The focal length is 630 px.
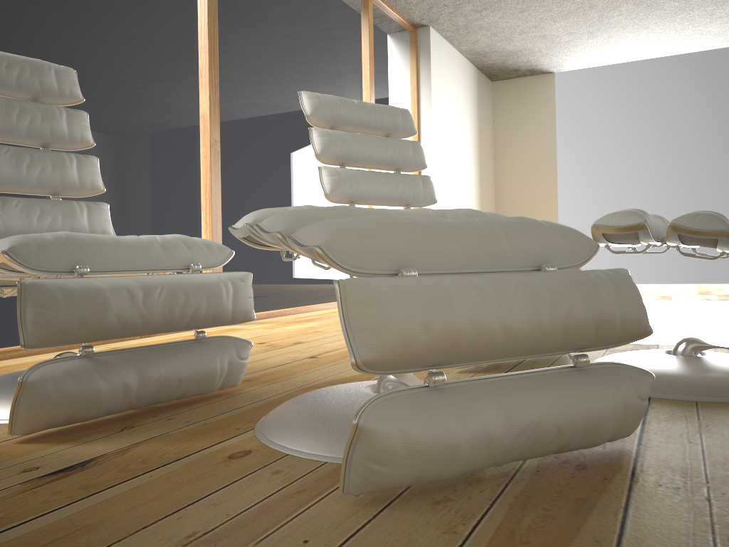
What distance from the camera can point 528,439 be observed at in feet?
2.99

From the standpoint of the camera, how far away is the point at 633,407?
1.01 meters

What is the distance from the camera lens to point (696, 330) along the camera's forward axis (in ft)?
8.73

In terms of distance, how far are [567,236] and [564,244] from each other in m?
0.02

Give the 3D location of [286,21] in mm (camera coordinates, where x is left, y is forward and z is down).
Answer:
(483, 3912, -1447)

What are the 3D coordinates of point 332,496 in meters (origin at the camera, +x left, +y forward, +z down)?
(0.04, 0.87, 0.33)

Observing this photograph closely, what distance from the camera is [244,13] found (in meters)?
3.53

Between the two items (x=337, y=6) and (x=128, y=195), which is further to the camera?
(x=337, y=6)

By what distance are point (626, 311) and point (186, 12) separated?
2791 mm

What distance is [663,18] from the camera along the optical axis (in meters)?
5.69

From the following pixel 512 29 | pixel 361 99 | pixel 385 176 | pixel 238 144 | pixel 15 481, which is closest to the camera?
pixel 15 481

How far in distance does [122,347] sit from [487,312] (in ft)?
6.53

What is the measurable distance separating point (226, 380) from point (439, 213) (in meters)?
0.67

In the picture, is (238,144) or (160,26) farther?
(238,144)

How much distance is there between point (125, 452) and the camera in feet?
3.58

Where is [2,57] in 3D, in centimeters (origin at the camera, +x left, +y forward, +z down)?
(106, 184, -57)

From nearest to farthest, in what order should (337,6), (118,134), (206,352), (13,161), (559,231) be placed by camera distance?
(559,231) → (206,352) → (13,161) → (118,134) → (337,6)

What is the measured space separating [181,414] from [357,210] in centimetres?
61

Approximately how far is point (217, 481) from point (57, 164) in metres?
1.27

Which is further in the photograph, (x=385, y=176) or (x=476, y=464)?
(x=385, y=176)

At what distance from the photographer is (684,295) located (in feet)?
16.1

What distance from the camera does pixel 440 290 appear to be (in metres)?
0.85

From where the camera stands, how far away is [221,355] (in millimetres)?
1483
